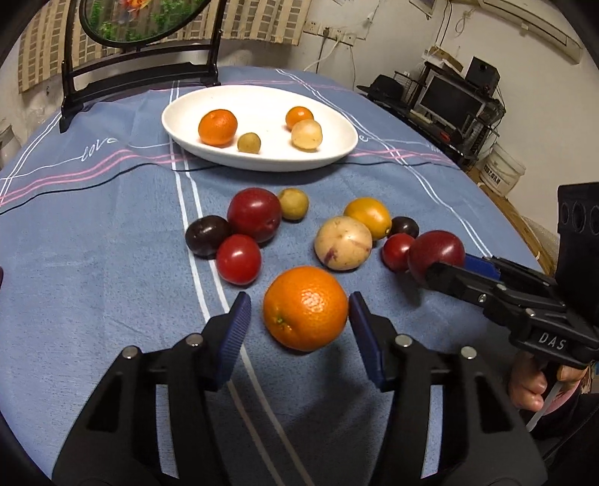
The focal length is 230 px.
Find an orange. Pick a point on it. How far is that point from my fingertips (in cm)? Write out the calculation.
Where the fingertips would meet: at (299, 297), depth ≈ 13.1 cm
Orange: at (305, 308), depth ≈ 10.1 cm
Ahead = object depth − fingertip depth = 10.1 − 13.1 = -3.0 cm
Right of the fingertips ≈ 0.3 cm
Down from the fingertips ≈ -0.3 cm
Total distance = √(ahead² + right² + down²) = √((-3.0)² + 0.3² + (-0.3)²) = 3.0 cm
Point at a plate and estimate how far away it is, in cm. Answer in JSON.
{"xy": [336, 157], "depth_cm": 22.0}
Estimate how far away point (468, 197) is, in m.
0.325
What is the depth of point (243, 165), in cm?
19.3
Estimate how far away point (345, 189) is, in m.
0.234
